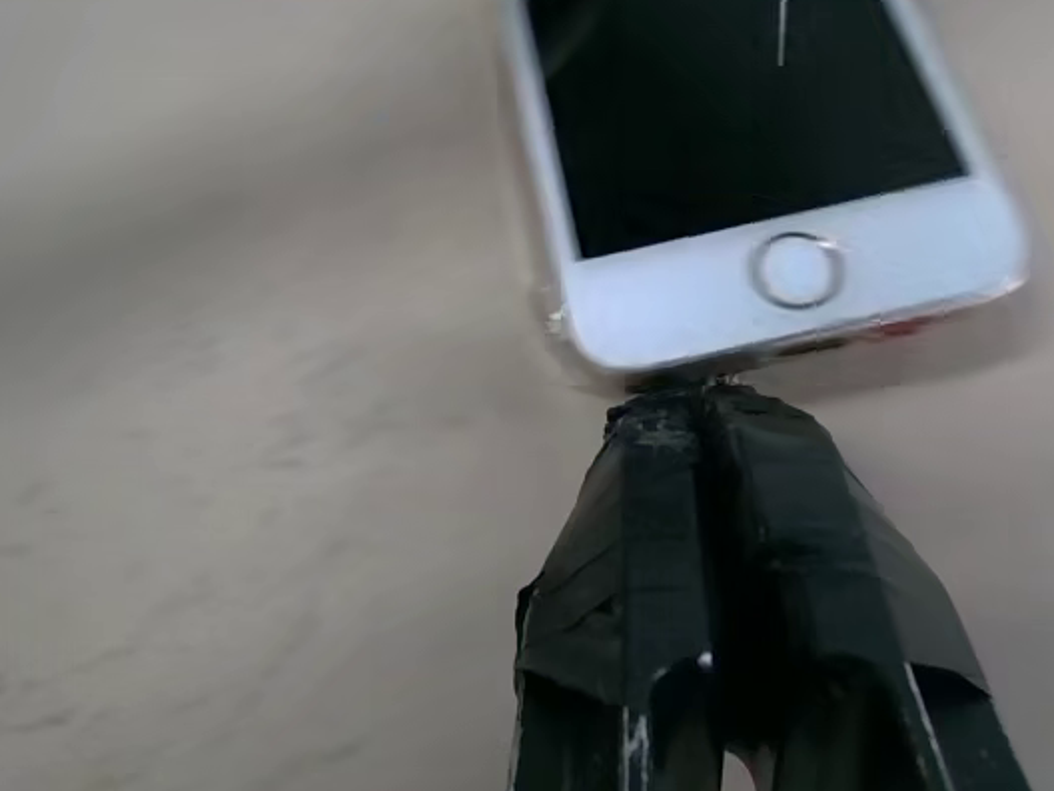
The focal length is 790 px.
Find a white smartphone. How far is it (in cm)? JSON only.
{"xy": [839, 228], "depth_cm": 10.3}
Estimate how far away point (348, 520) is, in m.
0.10
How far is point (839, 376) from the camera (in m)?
0.10
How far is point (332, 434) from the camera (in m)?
0.11
